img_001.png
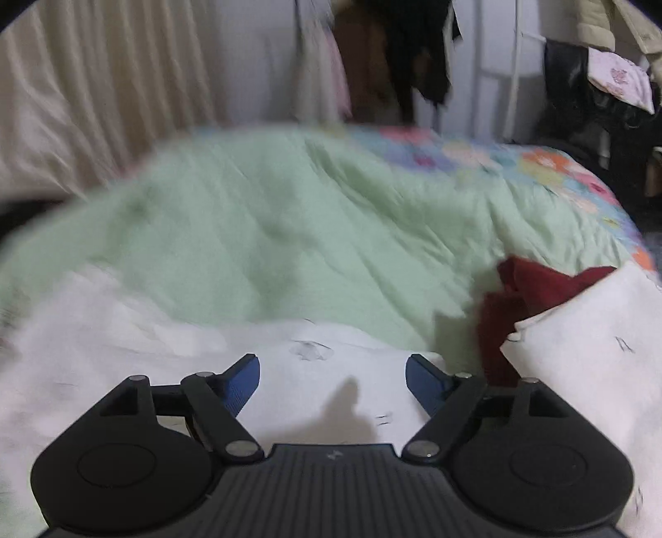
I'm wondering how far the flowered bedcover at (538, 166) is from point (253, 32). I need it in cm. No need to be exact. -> approx. 143 centimetres
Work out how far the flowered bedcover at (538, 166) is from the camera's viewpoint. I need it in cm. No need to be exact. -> approx. 66 centimetres
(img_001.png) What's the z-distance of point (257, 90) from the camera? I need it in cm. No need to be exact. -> approx. 136 centimetres
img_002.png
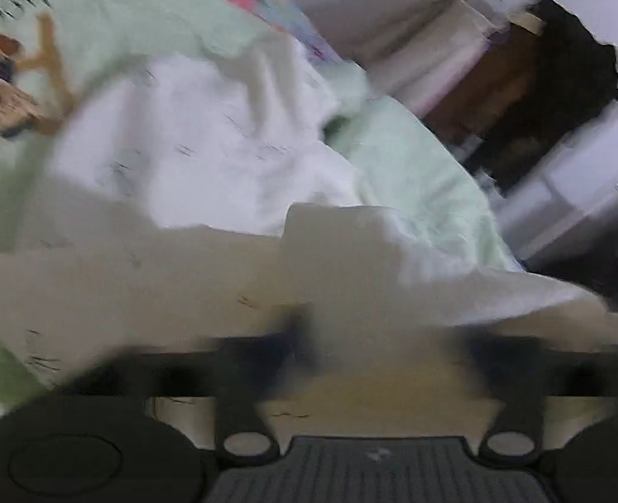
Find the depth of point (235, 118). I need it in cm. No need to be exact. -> approx. 38 centimetres
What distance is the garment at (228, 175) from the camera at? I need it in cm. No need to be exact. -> approx. 34 centimetres
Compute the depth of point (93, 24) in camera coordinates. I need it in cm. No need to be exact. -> approx. 36 centimetres
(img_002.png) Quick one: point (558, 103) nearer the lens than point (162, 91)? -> no
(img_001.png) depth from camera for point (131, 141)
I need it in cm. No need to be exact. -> approx. 104 centimetres
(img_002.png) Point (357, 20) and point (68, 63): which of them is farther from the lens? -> point (357, 20)
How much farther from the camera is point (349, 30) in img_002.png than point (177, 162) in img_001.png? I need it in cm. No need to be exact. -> 111 centimetres
